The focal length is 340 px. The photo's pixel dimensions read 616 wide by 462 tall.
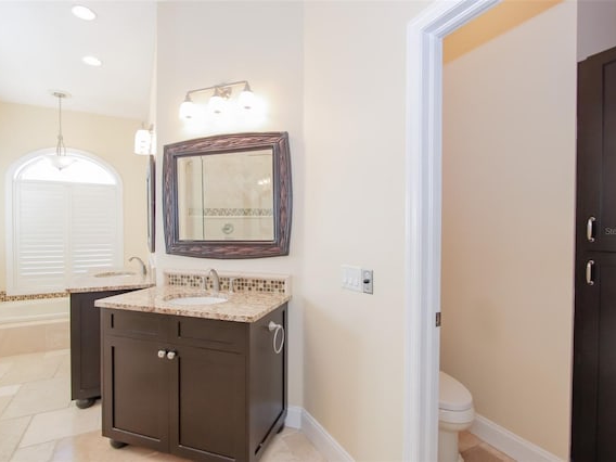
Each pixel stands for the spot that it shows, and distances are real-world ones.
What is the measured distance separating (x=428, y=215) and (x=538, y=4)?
1.50 m

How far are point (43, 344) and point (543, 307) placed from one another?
4.35 meters

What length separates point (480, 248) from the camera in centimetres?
213

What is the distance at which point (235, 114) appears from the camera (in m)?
2.28

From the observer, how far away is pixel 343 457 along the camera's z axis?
1776 millimetres

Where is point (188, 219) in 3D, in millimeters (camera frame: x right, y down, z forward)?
(-872, -82, 2404)

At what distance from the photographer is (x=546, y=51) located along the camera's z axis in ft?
6.00

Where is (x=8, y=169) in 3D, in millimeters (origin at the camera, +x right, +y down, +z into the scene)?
(-3645, -744, 3950)

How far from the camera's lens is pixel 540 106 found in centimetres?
185

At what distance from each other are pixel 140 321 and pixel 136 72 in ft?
8.83

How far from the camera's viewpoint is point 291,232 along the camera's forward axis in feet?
7.11

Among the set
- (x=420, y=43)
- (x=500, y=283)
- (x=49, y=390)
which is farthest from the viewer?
(x=49, y=390)

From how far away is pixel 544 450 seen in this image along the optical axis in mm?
1817

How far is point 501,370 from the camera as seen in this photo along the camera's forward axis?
2.03 metres

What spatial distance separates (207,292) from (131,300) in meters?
0.49

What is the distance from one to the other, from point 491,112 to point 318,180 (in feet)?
3.73

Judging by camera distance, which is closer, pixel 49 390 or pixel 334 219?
pixel 334 219

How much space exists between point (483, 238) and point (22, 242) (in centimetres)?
502

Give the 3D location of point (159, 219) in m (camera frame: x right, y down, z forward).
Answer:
(-1.12, -0.09, 2.48)

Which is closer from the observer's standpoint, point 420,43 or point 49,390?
point 420,43

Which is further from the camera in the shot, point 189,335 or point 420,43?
point 189,335

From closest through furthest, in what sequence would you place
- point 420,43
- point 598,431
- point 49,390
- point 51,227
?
1. point 420,43
2. point 598,431
3. point 49,390
4. point 51,227

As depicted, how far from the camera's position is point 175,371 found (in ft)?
5.83
